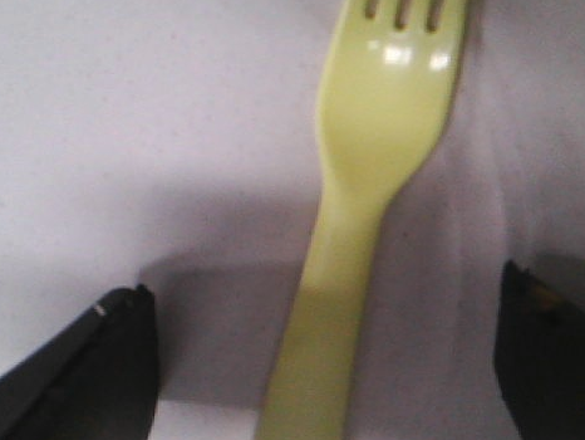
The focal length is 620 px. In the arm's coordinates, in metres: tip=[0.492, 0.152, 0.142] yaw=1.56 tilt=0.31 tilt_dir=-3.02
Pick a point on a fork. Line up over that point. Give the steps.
Fork: at (386, 92)
Spot straight below the gripper: (327, 323)
Error right in the image ≈ 0.012 m
Error up in the image ≈ 0.044 m
Image right, in the arm's axes = (cos(yaw), sin(yaw)) = (cos(1.56), sin(1.56)) = (0.011, 1.000)
Image up, in the arm's axes = (-sin(yaw), cos(yaw)) = (-1.000, 0.011)
Move = error right × image right + error up × image up = 0.012 × (0.011, 1.000) + 0.044 × (-1.000, 0.011) = (-0.044, 0.012) m
New position = tip + move = (0.492, 0.152) + (-0.044, 0.012) = (0.448, 0.164) m
Distance to move = √((-0.044)² + 0.012²) = 0.046 m
Lined up before the move (within 0.02 m)? 0.046 ≥ 0.02, so no
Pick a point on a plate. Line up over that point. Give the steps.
Plate: at (123, 29)
Spot straight below the gripper: (327, 323)
Error right in the image ≈ -0.041 m
Error up in the image ≈ 0.059 m
Image right, in the arm's axes = (cos(yaw), sin(yaw)) = (cos(1.56), sin(1.56)) = (0.011, 1.000)
Image up, in the arm's axes = (-sin(yaw), cos(yaw)) = (-1.000, 0.011)
Move = error right × image right + error up × image up = -0.041 × (0.011, 1.000) + 0.059 × (-1.000, 0.011) = (-0.059, -0.040) m
New position = tip + move = (0.492, 0.152) + (-0.059, -0.040) = (0.433, 0.112) m
Distance to move = √((-0.059)² + (-0.040)²) = 0.071 m
Lined up before the move (within 0.02 m)? 0.071 ≥ 0.02, so no
